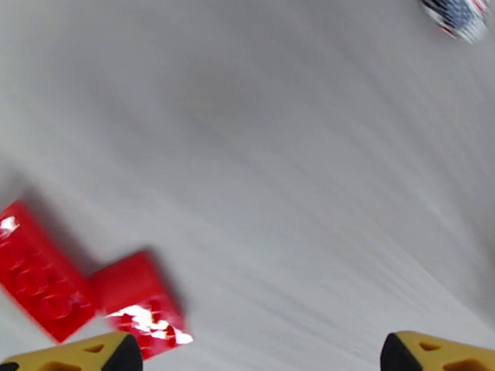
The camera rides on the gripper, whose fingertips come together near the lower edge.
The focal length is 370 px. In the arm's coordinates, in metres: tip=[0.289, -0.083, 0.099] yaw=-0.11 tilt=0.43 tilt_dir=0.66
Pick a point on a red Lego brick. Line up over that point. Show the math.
Red Lego brick: pixel (16, 250)
Spot straight below the gripper: (190, 251)
Error right in the picture ≈ -0.084 m
Error up in the picture ≈ 0.012 m
Picture right, in the arm's axes = (cos(yaw), sin(yaw)) = (cos(-0.11), sin(-0.11)) = (0.994, -0.110)
Picture up, in the arm's axes = (-sin(yaw), cos(yaw)) = (0.110, 0.994)
Move = error right × picture right + error up × picture up = -0.084 × (0.994, -0.110) + 0.012 × (0.110, 0.994) = (-0.082, 0.021) m
New position = tip + move = (0.289, -0.083) + (-0.082, 0.021) = (0.207, -0.062) m
Distance to move = √((-0.082)² + 0.021²) = 0.085 m
Lined up already (within 0.02 m)? 0.085 ≥ 0.02, so no
